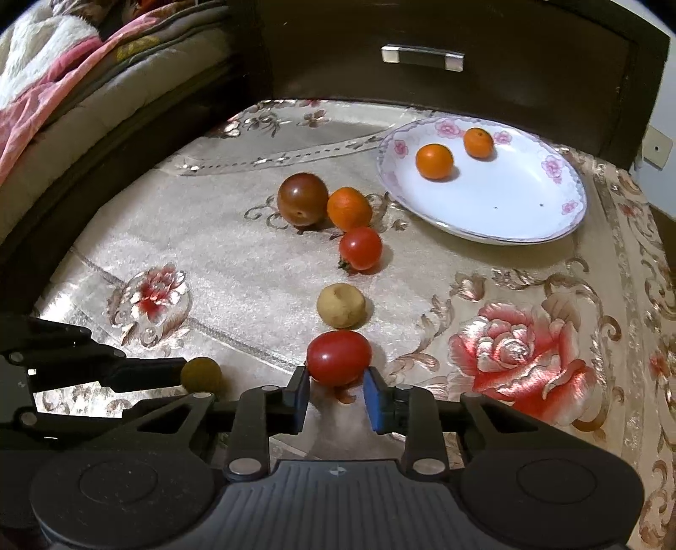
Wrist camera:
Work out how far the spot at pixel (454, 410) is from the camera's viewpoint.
Around 8 centimetres.
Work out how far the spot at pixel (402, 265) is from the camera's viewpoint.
Around 21 centimetres.
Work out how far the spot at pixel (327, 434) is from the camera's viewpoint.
Around 16 centimetres.
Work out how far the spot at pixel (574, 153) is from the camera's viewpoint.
Around 25 centimetres.
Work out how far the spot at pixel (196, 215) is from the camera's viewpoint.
Around 27 centimetres.
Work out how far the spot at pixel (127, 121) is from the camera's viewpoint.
Around 27 centimetres.
